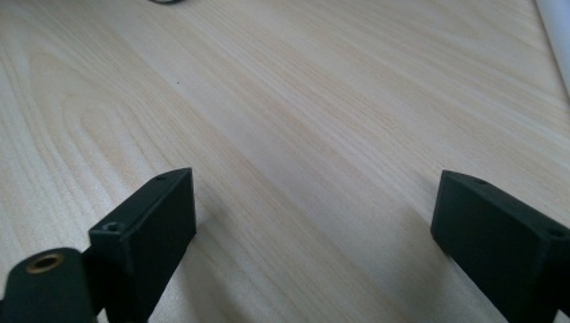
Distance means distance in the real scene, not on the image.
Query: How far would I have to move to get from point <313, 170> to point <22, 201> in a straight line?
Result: 108 mm
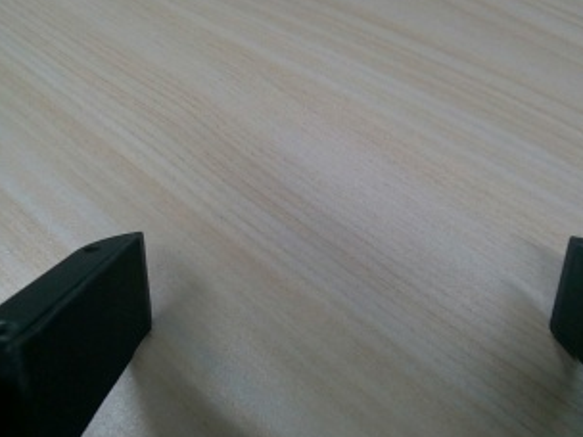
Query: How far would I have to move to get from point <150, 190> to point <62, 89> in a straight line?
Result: 50 mm
